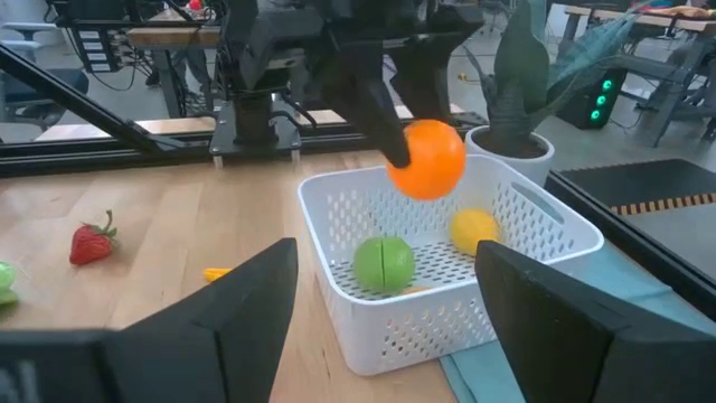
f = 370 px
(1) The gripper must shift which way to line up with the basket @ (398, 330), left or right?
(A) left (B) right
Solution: B
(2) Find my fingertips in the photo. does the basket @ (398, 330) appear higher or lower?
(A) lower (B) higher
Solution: A
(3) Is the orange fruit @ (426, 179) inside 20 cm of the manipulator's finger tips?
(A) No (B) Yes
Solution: B
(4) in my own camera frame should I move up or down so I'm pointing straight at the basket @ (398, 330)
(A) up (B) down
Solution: B
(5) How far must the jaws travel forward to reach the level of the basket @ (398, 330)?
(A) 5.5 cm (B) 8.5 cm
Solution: B
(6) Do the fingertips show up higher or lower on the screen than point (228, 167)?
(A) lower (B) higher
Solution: A
